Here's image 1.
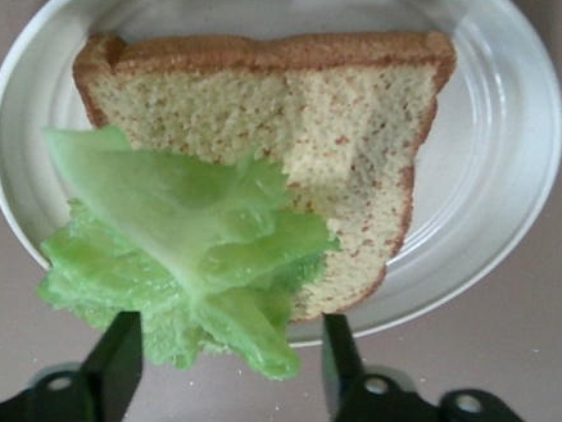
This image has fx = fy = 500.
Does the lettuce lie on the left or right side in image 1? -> left
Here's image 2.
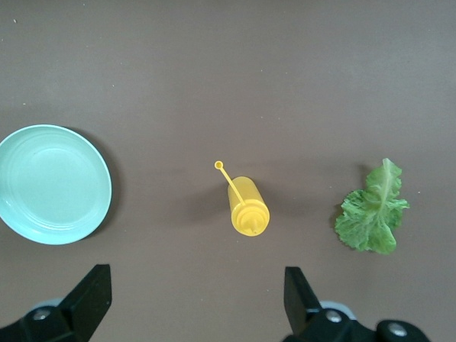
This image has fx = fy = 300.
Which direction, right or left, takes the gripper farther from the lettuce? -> left
